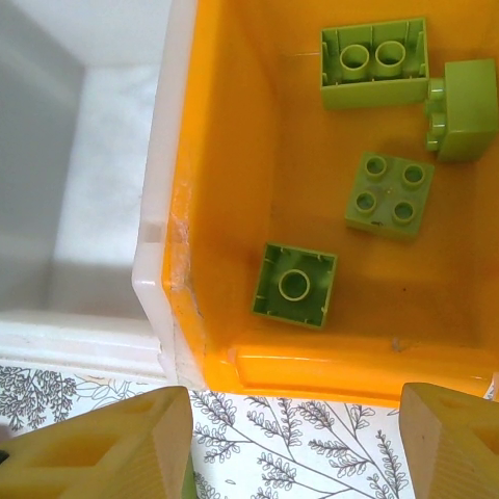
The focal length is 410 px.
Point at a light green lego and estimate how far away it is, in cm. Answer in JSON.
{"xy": [374, 64], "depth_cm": 18.3}
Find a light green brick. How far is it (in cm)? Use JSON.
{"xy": [390, 189], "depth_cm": 17.3}
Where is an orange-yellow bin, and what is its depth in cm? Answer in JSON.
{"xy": [492, 293], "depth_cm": 15.7}
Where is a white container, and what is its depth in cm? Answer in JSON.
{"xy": [51, 212], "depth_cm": 22.4}
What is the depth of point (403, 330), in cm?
18.0
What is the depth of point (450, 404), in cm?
7.9
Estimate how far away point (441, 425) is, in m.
0.07
